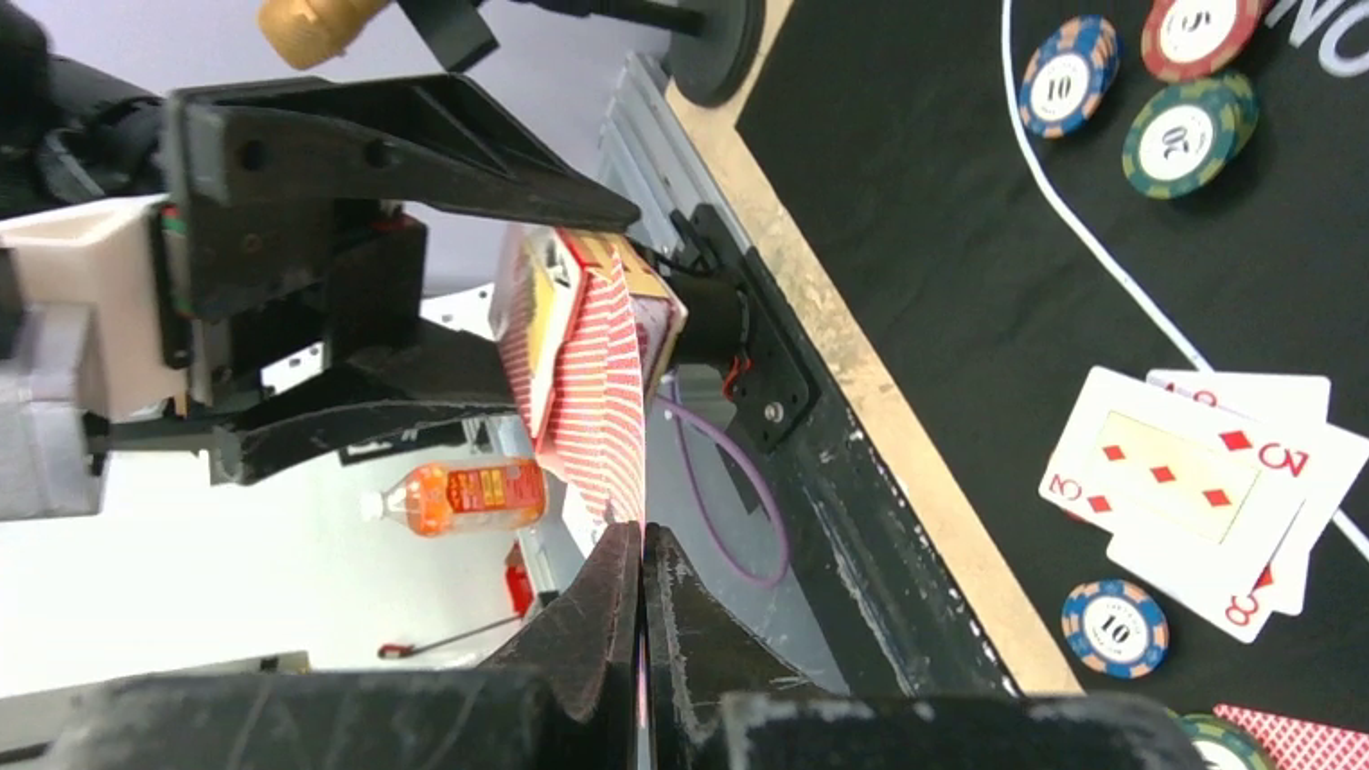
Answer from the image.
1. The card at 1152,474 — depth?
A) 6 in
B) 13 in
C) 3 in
B) 13 in
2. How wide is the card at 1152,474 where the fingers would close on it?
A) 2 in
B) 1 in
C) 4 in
A) 2 in
